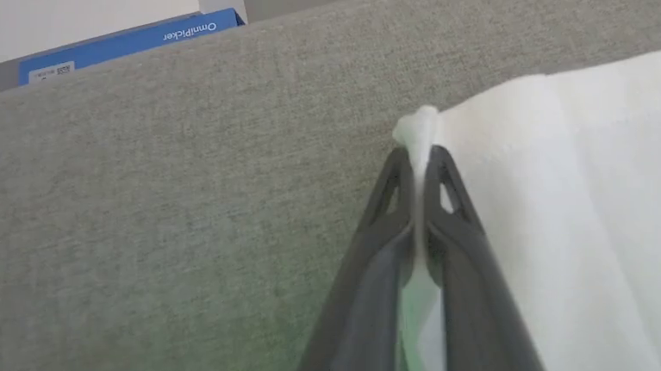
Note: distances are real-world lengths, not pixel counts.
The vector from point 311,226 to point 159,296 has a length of 4.0 centimetres.
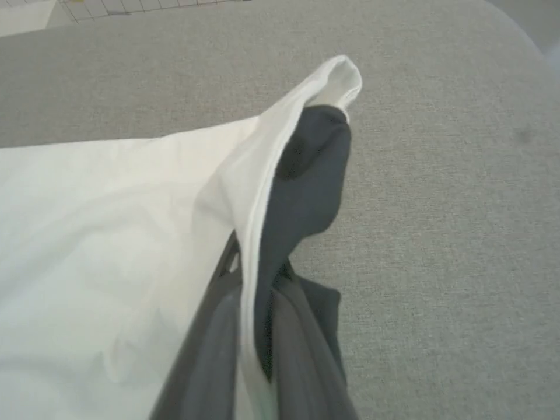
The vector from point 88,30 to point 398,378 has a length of 40.1 centimetres.
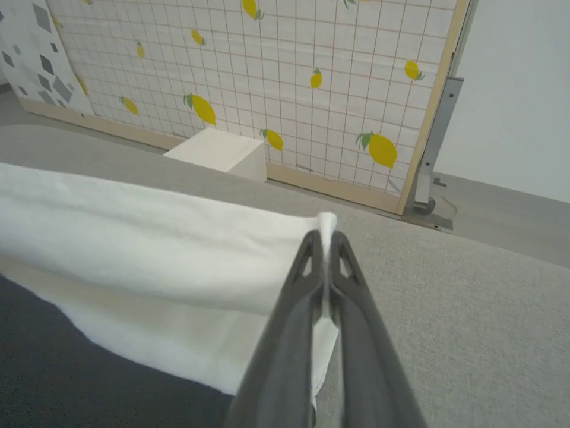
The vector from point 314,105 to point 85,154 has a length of 54.5 centimetres.
